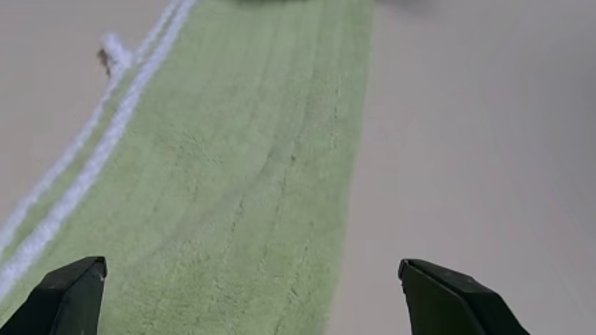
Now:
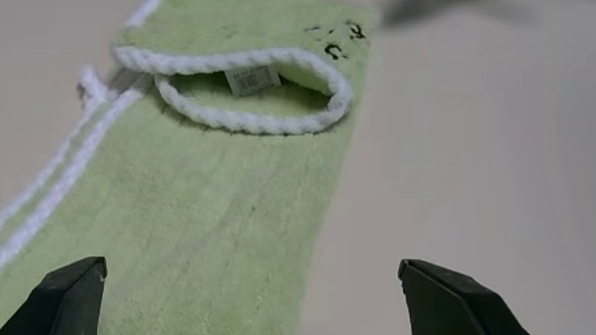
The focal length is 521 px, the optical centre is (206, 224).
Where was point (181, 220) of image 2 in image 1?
[224, 172]
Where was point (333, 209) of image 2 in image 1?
[363, 158]
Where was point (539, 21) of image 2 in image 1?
out of view
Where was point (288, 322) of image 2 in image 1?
[334, 258]
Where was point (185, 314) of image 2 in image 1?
[241, 255]
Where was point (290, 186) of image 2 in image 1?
[322, 138]
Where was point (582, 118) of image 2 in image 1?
[584, 68]
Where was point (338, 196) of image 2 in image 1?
[366, 146]
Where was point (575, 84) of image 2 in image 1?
[575, 36]
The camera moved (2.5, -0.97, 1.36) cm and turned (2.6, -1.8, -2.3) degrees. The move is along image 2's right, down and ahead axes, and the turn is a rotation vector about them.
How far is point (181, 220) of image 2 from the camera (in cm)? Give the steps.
Match in image 1: (224, 172)
Lens distortion: small
Corrected for the turn = (224, 172) rotated by (-2.6, 1.8, 2.3) degrees = (242, 197)
Disparity in x = 242 − 181 = 61 px
Pixels from centre = 242 − 206 = 36 px
Depth = (focal length × move right − pixels from centre × move ahead) / disparity = (521 × 2.5 − 36 × 1.36) / 61 = (1302.5 − 48.96) / 61 = 1253.54 / 61 = 20.5 cm
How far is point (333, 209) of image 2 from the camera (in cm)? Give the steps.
Match in image 1: (363, 158)
Lens distortion: small
Corrected for the turn = (363, 158) rotated by (-2.6, 1.8, 2.3) degrees = (382, 188)
Disparity in x = 382 − 333 = 49 px
Pixels from centre = 382 − 206 = 176 px
Depth = (focal length × move right − pixels from centre × move ahead) / disparity = (521 × 2.5 − 176 × 1.36) / 49 = (1302.5 − 239.36) / 49 = 1063.14 / 49 = 21.7 cm
